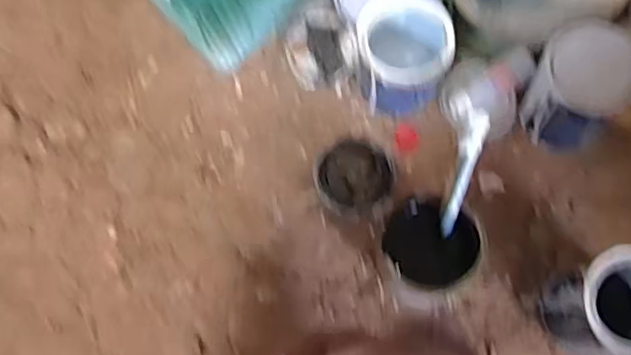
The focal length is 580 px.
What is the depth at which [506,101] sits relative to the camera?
2.490 feet

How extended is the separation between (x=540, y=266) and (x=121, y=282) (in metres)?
0.534

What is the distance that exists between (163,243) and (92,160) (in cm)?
14.9

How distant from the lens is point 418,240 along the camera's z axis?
65.1 centimetres

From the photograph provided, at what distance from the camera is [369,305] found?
72.9cm

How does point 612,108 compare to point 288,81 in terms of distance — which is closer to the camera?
point 612,108

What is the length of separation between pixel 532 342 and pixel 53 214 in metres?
0.630

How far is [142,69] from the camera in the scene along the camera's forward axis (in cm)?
81.0

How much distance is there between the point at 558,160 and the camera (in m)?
0.756

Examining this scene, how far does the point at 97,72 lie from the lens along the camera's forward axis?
811 millimetres

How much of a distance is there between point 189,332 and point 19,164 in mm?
317

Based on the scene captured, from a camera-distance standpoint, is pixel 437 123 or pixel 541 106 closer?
pixel 541 106

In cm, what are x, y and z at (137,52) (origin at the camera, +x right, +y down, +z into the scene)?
(-24.0, -17.0, 81.2)

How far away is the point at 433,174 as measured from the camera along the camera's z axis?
757 millimetres

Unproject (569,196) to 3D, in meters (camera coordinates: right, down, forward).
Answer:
(0.335, 0.026, 0.746)

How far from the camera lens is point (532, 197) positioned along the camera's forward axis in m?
0.750

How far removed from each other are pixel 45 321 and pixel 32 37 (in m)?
0.380

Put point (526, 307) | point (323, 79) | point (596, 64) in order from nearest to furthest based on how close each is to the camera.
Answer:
point (596, 64), point (526, 307), point (323, 79)

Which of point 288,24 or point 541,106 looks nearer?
point 541,106

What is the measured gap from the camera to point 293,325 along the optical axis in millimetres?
730

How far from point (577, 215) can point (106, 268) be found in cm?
61.3

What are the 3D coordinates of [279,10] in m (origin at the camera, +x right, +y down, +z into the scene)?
(-0.045, -0.215, 0.756)

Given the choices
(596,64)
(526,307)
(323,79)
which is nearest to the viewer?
(596,64)
